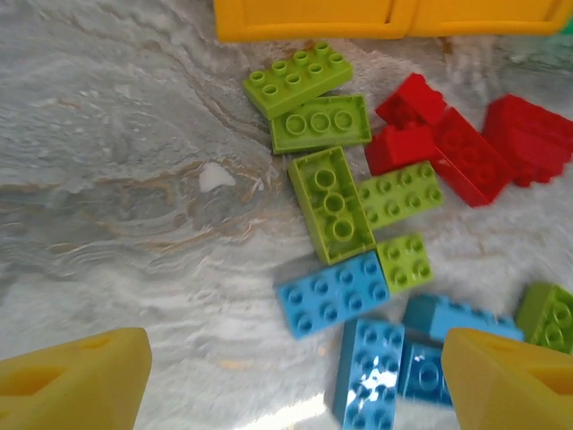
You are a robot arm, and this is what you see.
### A gripper sweeps horizontally across the image from the left edge to the right edge. Which does it pass first, the lime green brick located at 325,188 or the red lego located at 414,105?
The lime green brick.

### Project the centers of the red lego located at 414,105 and the lime green brick located at 325,188 onto the image's horizontal axis. Which end of the resulting interval, right or left, comes from the red lego located at 414,105?
Right.

### Working up from the photo's lower edge, would the red lego located at 414,105 be met sooner than the light blue brick located at 329,297?
No.

